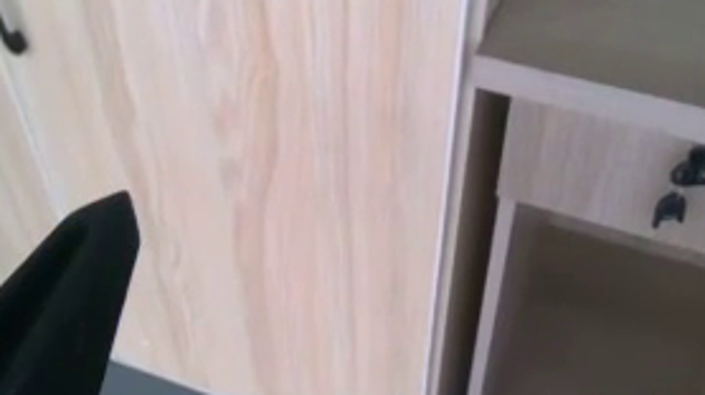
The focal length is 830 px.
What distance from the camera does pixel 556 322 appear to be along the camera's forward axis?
1.02 metres

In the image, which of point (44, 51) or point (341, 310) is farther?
point (341, 310)

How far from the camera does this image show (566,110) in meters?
0.56

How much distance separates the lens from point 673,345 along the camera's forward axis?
39.03 inches

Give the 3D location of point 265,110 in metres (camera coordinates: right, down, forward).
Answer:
(-0.067, -0.066, 0.645)

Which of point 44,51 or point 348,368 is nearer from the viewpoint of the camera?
point 44,51

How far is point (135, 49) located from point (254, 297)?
11.09 inches

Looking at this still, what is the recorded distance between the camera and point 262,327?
85.1 centimetres

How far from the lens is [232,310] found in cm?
84.9

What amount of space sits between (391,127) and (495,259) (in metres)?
0.17

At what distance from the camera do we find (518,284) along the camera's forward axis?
854mm

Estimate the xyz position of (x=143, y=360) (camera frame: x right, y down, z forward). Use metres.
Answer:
(-0.251, 0.199, 0.986)

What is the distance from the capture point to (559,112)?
1.855 ft

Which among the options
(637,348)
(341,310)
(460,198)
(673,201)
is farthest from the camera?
(637,348)

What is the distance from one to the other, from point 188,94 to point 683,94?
36.6 cm

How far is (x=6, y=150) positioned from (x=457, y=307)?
45.4cm

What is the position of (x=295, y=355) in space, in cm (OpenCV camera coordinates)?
(-5.9, 16.9, 86.4)

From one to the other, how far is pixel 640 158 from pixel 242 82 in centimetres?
29.5

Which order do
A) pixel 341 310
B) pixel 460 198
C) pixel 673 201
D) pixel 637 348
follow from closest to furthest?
pixel 673 201 < pixel 460 198 < pixel 341 310 < pixel 637 348

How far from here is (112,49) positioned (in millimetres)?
657

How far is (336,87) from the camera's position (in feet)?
1.99

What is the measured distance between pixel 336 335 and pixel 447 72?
0.34 metres
